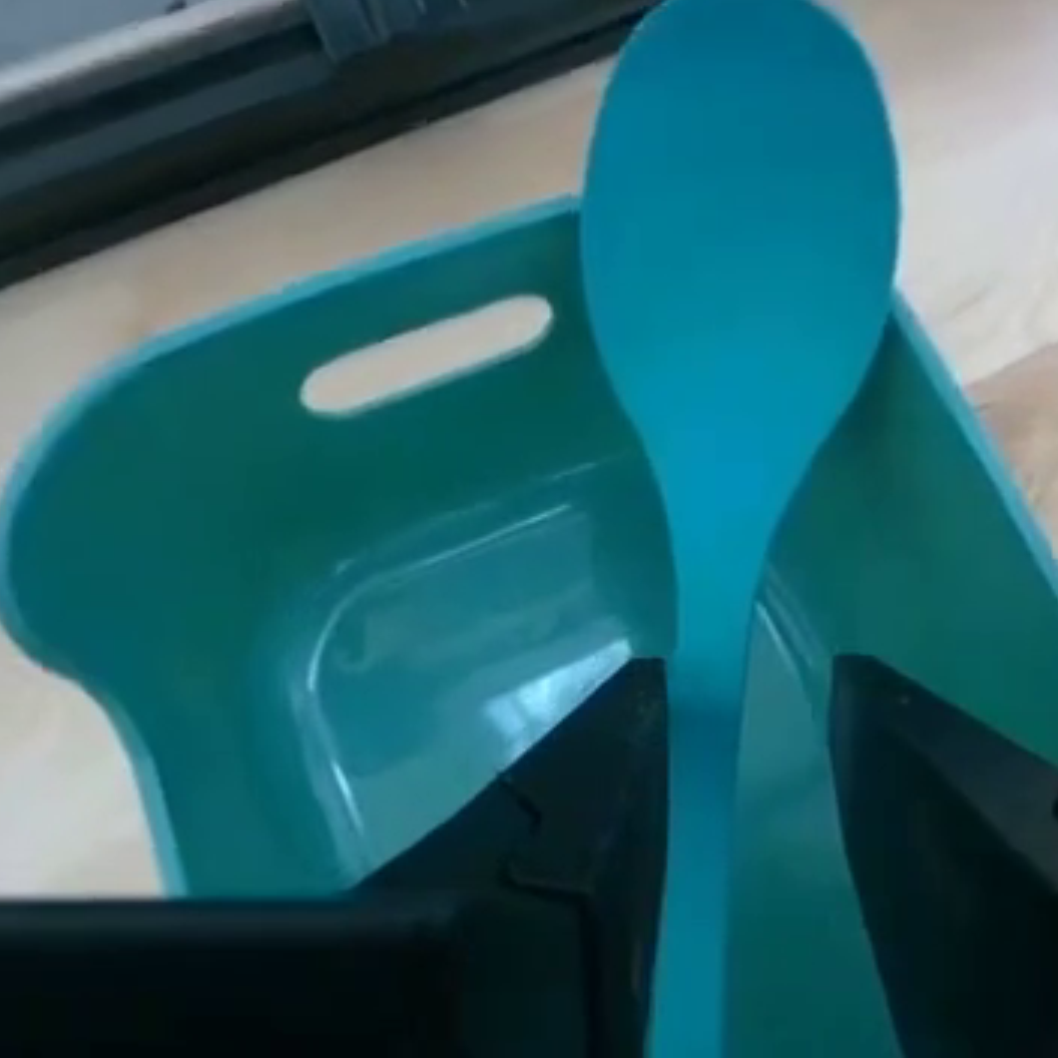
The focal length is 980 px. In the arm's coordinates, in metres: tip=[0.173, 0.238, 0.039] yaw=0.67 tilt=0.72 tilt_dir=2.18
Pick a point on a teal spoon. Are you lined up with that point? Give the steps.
Teal spoon: at (734, 256)
Going straight down, the gripper lands at: (759, 708)
Error right in the picture ~ -0.004 m
Error up in the picture ~ 0.047 m
Picture right, in the arm's axes = (cos(yaw), sin(yaw)) = (cos(0.67), sin(0.67)) = (0.784, 0.621)
Picture up, in the arm's axes = (-sin(yaw), cos(yaw)) = (-0.621, 0.784)
Move = error right * picture right + error up * picture up = -0.004 * (0.784, 0.621) + 0.047 * (-0.621, 0.784) = (-0.032, 0.034) m
Target = tip + move = (0.173, 0.238) + (-0.032, 0.034) = (0.141, 0.272) m
Distance to move = sqrt((-0.032)**2 + 0.034**2) = 0.047 m
Lined up (within 0.02 m)? 0.047 >= 0.02, so no
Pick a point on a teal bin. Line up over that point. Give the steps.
Teal bin: at (160, 554)
Going straight down, the gripper lands at: (759, 708)
Error right in the picture ~ -0.072 m
Error up in the picture ~ 0.019 m
Picture right, in the arm's axes = (cos(yaw), sin(yaw)) = (cos(0.67), sin(0.67)) = (0.784, 0.621)
Picture up, in the arm's axes = (-sin(yaw), cos(yaw)) = (-0.621, 0.784)
Move = error right * picture right + error up * picture up = -0.072 * (0.784, 0.621) + 0.019 * (-0.621, 0.784) = (-0.068, -0.030) m
Target = tip + move = (0.173, 0.238) + (-0.068, -0.030) = (0.105, 0.208) m
Distance to move = sqrt((-0.068)**2 + (-0.030)**2) = 0.074 m
Lined up before the move (within 0.02 m)? 0.074 >= 0.02, so no
